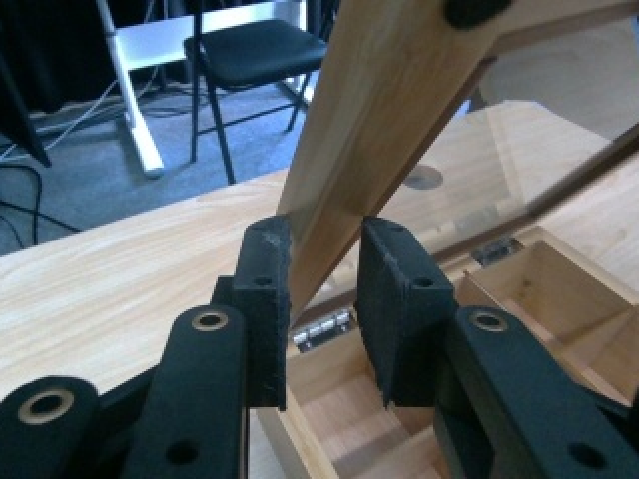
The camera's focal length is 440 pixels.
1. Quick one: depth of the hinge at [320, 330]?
9.9 in
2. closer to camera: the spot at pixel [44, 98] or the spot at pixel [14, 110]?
the spot at pixel [14, 110]
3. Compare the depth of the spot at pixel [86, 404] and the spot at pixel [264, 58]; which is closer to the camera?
the spot at pixel [86, 404]
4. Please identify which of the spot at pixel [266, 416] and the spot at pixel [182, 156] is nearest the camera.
the spot at pixel [266, 416]
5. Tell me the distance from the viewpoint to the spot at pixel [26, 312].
13.4 in
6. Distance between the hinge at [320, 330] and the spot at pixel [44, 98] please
79.2 in
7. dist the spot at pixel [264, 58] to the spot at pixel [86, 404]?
48.1 in
